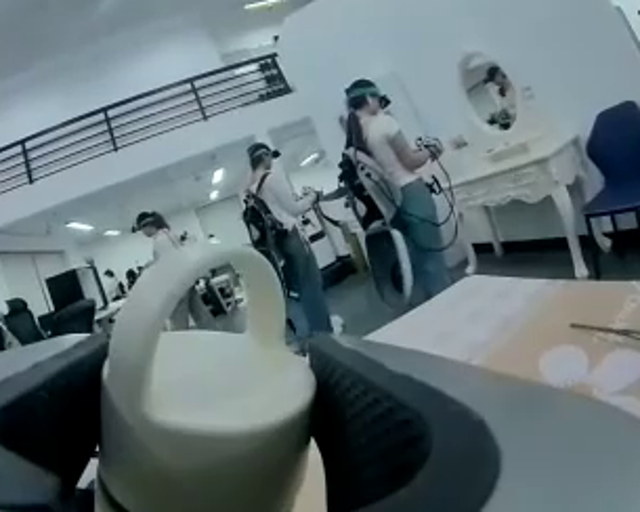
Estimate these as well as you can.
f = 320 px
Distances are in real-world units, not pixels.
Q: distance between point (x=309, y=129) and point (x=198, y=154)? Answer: It's about 6.4 ft.
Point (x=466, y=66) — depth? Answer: Roughly 7.1 ft from the viewpoint.
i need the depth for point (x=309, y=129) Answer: About 16.6 ft.
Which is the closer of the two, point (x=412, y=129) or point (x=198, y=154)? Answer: Looks like point (x=412, y=129).
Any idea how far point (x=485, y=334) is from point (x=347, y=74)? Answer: I'd say 11.5 ft.
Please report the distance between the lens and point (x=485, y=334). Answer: 1.7 ft, roughly.
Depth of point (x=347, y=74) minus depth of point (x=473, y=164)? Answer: The gap is 2.5 ft.
